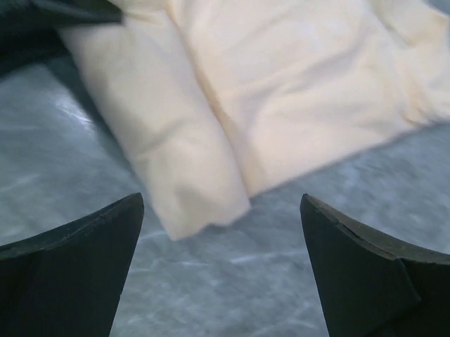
forward reach from the fingertips to the cloth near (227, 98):
11.2 cm
